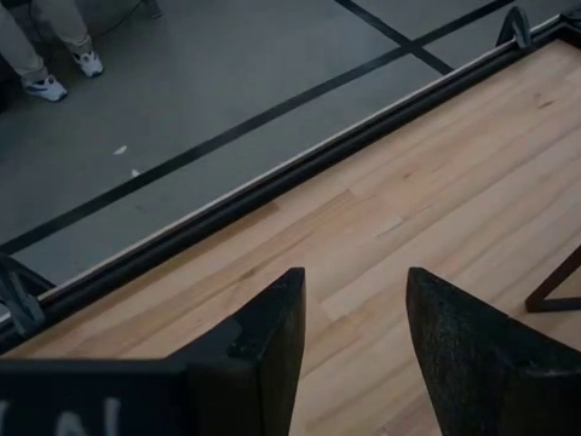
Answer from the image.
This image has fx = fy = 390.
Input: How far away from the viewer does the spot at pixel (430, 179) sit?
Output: ~17.2 inches
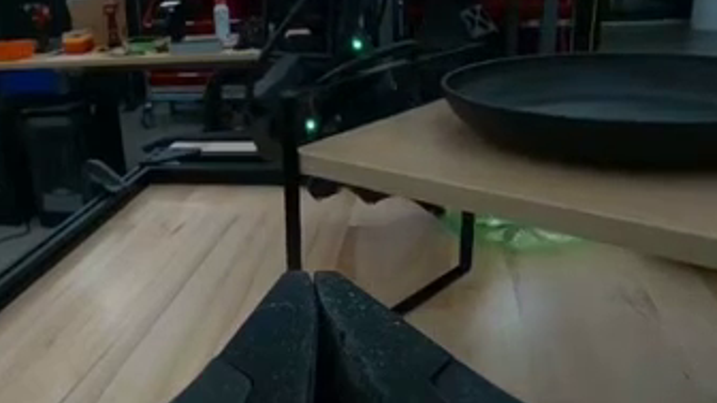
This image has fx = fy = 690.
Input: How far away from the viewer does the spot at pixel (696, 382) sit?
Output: ~17.3 inches
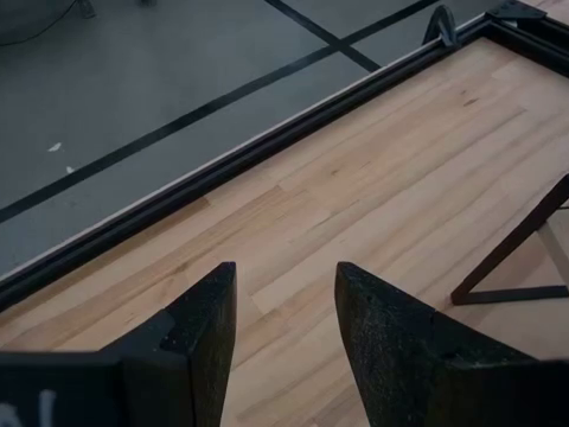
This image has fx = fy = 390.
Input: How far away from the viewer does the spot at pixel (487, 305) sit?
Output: ~14.4 inches
